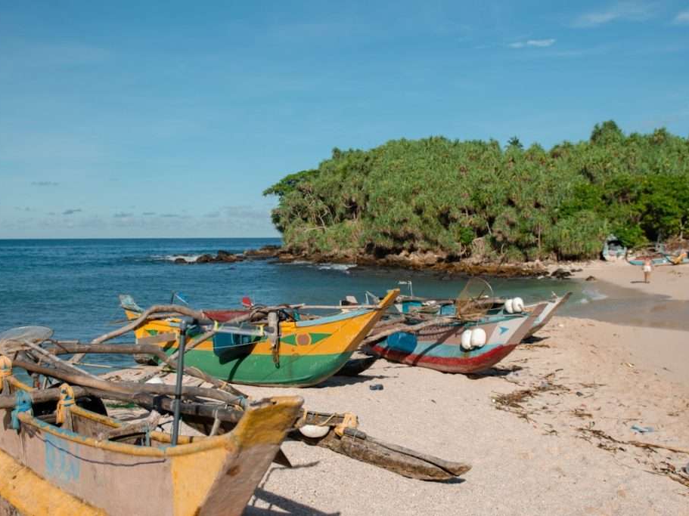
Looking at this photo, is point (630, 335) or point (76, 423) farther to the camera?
point (630, 335)

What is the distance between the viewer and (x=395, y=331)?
12.9 m

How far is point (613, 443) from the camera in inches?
367

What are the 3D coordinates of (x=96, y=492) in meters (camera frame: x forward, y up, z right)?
(4.94, -1.97, -2.08)

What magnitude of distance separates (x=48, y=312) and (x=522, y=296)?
2241cm

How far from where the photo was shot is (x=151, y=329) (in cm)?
1300

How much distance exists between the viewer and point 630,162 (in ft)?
183

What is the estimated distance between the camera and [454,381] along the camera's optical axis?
12.8m

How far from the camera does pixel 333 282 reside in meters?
39.2

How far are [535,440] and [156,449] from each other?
6.78m

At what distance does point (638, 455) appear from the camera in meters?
8.83

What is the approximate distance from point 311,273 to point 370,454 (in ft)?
126

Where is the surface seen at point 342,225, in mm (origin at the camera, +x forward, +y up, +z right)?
(58799, 3208, -237)

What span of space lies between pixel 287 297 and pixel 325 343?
2179 cm

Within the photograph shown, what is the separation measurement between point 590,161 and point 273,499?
53.6 metres

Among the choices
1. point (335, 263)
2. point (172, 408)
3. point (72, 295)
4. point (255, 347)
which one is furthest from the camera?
point (335, 263)

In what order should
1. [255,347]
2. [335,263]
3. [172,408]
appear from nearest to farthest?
[172,408], [255,347], [335,263]

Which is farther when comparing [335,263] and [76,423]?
[335,263]

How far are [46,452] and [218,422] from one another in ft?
6.12

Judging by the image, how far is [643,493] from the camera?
296 inches

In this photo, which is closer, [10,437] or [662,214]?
[10,437]

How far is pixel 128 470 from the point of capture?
4610 mm

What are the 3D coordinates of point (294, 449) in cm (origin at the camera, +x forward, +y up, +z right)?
(816, -263, -69)
